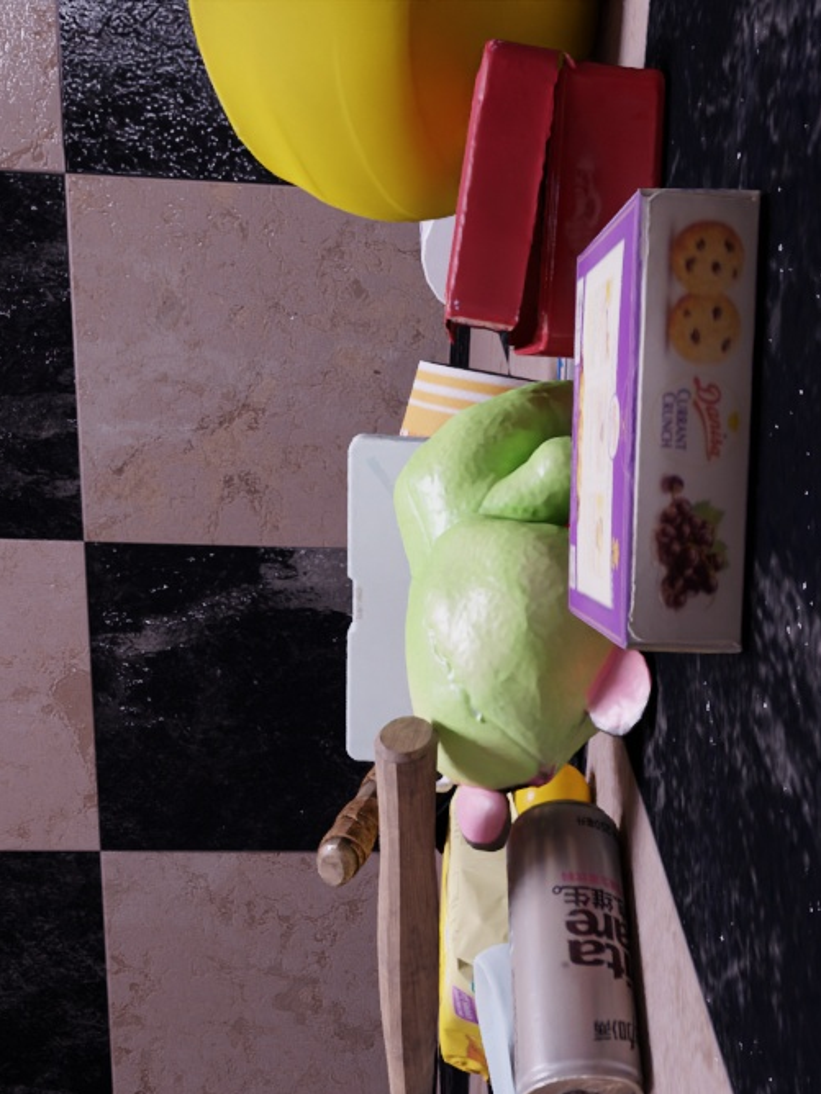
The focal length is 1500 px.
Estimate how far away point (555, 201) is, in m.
0.651
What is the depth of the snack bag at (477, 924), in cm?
102.7
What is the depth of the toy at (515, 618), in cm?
69.0
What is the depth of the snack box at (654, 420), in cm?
53.1
